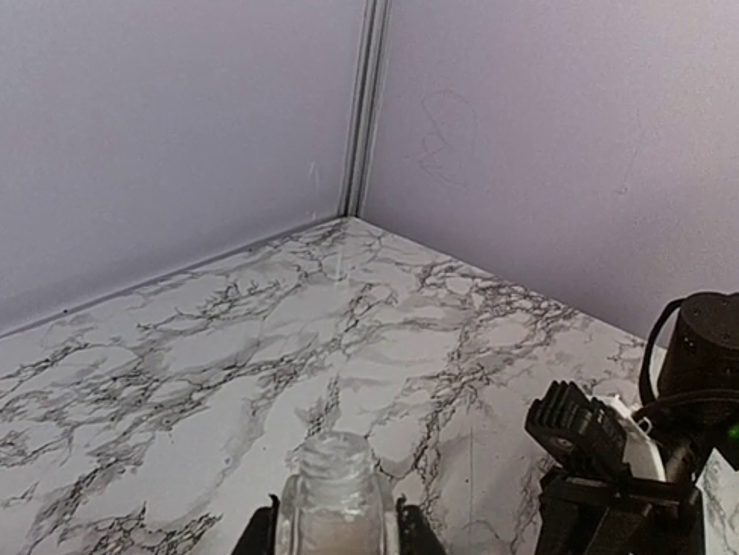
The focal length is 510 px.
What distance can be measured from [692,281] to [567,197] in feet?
0.747

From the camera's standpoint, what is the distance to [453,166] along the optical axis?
81.6 centimetres

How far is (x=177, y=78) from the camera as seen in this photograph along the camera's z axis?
554 millimetres

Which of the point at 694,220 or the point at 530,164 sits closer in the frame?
the point at 694,220

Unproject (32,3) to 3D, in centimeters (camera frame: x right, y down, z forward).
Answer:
(-32.7, -26.8, 37.3)

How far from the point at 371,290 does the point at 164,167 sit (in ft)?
1.019

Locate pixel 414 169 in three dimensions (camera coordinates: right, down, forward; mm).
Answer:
(77, -185, 861)

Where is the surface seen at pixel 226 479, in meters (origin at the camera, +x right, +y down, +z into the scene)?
(-0.109, 0.158, 0.365)

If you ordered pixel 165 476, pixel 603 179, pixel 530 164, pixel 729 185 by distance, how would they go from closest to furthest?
pixel 165 476 → pixel 729 185 → pixel 603 179 → pixel 530 164

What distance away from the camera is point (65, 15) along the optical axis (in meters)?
0.408

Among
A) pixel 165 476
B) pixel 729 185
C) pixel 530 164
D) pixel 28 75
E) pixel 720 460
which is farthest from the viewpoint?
pixel 530 164

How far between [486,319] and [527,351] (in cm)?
7.5

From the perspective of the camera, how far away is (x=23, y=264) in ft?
1.553

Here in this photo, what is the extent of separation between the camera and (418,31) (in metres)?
0.770

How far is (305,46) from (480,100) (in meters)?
0.282

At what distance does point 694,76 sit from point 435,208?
1.542ft

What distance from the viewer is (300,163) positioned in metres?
0.797

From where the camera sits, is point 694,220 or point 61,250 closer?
point 61,250

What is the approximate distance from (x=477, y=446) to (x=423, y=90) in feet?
1.916

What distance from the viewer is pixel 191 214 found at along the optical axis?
0.654 meters

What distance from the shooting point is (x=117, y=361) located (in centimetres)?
46.1

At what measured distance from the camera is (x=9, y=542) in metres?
0.263

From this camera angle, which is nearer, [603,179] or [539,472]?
[539,472]
